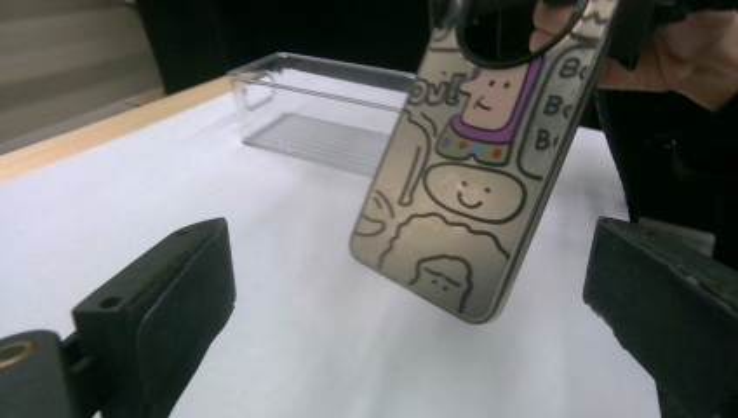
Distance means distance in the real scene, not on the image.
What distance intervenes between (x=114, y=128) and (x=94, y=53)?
1.239 metres

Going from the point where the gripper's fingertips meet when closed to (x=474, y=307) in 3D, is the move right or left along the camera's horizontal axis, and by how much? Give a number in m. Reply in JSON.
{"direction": "right", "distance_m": 0.031}

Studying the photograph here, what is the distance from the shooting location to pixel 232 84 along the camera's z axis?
1.204ft

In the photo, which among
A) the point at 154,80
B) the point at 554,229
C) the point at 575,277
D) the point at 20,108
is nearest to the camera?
the point at 575,277

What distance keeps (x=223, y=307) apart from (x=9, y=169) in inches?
17.66

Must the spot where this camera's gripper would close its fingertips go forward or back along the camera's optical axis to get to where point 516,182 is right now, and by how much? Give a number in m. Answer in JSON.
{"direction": "forward", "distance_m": 0.030}

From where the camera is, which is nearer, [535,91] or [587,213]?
[535,91]

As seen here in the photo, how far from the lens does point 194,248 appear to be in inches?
2.96

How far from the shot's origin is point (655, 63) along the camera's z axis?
0.753 ft

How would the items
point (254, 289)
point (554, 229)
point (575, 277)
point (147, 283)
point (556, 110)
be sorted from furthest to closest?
point (554, 229), point (575, 277), point (254, 289), point (556, 110), point (147, 283)

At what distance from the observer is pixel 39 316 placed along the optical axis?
22.1 cm

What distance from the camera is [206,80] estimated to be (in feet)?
4.563

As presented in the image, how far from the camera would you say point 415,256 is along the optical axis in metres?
0.165

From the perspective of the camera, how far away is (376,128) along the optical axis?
1.118 ft

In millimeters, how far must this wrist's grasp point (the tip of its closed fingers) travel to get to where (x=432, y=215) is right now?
53

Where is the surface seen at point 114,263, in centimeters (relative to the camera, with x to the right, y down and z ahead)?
(-17.5, 3.7, 25.7)

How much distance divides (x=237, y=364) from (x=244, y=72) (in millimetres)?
292

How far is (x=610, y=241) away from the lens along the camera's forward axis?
0.276ft

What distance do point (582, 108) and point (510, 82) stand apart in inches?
1.17

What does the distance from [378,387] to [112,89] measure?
1735 mm

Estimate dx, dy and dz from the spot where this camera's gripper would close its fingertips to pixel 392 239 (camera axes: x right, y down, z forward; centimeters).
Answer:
(0.1, 0.6, 6.0)

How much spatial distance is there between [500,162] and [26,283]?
0.959ft

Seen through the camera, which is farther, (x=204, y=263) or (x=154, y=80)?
(x=154, y=80)

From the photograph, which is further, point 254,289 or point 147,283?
point 254,289

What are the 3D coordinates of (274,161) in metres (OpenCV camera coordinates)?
(-0.096, -0.049, 0.381)

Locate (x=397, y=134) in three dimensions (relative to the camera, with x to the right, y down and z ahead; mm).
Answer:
(14, -36, 184)

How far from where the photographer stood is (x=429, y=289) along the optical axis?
157mm
